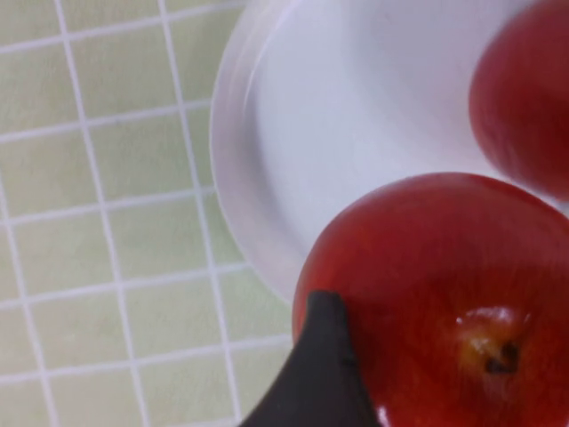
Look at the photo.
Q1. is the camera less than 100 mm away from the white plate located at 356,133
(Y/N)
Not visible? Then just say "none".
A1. N

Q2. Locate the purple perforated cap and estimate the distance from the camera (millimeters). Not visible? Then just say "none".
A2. none

